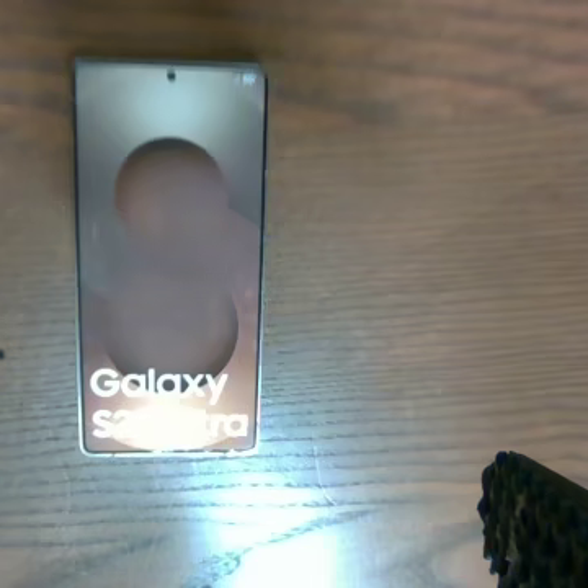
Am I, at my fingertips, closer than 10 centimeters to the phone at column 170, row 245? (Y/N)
N
